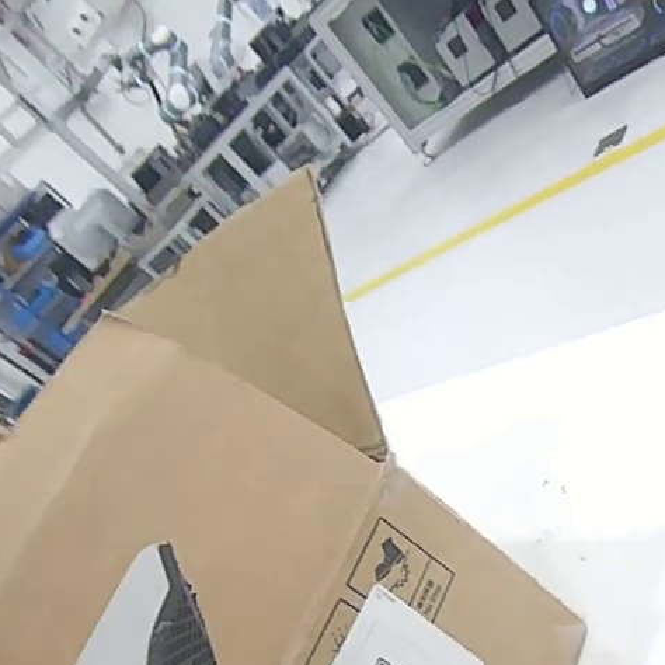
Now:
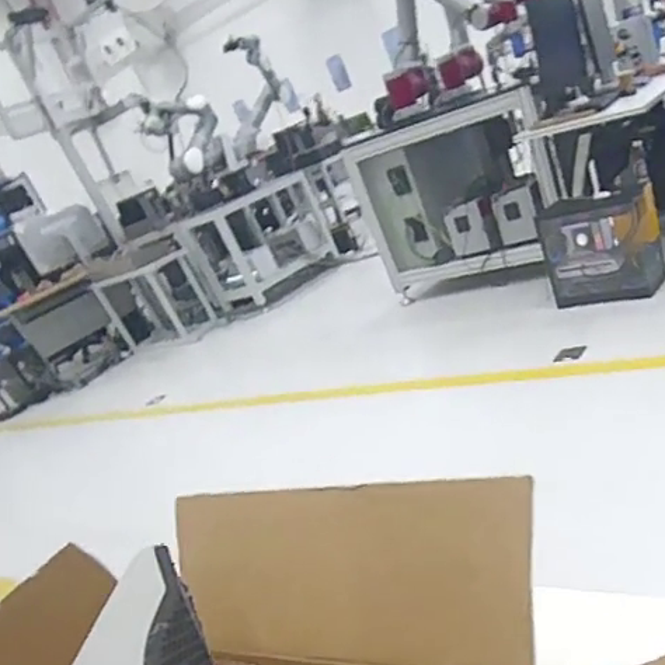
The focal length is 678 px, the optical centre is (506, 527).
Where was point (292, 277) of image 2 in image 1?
[314, 182]
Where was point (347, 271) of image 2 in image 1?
[364, 156]
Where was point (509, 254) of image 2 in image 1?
[518, 60]
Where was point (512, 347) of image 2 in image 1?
[548, 159]
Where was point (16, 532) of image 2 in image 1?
hidden
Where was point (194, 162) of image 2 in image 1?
[180, 99]
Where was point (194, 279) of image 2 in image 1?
[224, 220]
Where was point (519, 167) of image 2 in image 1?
out of view
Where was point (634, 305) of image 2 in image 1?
out of view
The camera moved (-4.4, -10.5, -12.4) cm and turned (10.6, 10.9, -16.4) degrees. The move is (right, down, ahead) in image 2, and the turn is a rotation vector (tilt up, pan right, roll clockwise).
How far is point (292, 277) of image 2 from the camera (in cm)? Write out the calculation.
Same point in image 1: (314, 182)
Lens distortion: too large to triangulate
Estimated depth ~ 521.3 cm
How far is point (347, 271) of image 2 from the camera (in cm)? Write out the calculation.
Same point in image 1: (364, 156)
Lens distortion: too large to triangulate
Estimated depth ~ 501.5 cm
